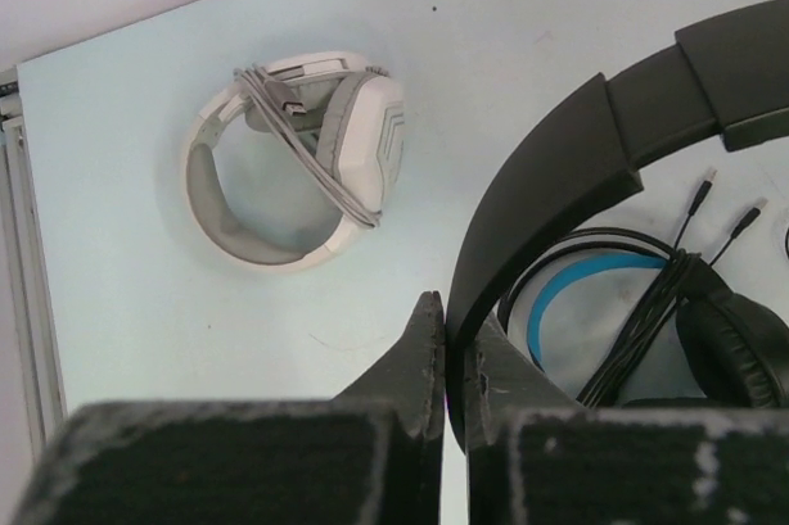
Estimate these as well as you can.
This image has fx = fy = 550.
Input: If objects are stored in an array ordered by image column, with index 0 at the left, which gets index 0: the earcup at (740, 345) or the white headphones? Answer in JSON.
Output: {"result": "the white headphones"}
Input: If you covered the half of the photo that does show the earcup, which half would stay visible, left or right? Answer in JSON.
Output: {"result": "left"}
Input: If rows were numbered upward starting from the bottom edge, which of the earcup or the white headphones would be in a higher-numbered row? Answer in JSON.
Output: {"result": "the white headphones"}
